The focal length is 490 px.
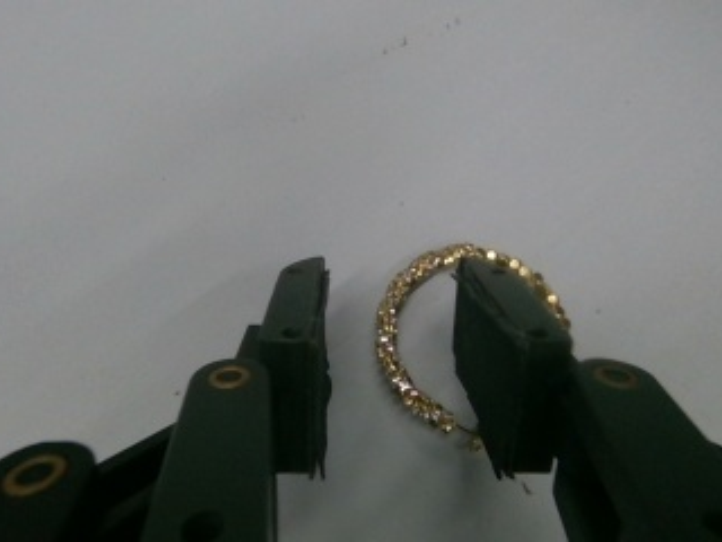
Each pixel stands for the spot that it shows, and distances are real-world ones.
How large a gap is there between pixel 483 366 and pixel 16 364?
110 millimetres

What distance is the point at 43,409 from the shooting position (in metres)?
0.11

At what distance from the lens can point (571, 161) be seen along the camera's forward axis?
0.433ft

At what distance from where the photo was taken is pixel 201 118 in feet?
0.46

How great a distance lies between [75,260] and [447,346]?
0.321 ft

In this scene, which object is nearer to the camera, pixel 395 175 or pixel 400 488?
pixel 400 488

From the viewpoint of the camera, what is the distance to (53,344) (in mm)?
117

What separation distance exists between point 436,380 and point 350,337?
0.072 feet

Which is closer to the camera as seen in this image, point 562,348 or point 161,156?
point 562,348

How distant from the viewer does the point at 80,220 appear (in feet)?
0.42

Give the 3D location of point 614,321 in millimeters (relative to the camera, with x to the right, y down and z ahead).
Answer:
(59, 12, 116)

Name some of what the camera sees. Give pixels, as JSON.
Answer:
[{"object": "small gold hoop earring", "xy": [402, 339]}]

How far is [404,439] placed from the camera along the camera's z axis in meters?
0.11

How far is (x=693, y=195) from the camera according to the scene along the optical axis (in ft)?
0.42

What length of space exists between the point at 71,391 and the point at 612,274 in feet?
0.44

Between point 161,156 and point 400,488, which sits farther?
point 161,156

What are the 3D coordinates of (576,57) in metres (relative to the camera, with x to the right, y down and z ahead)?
(0.063, -0.062, 0.144)

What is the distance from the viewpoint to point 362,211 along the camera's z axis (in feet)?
0.42
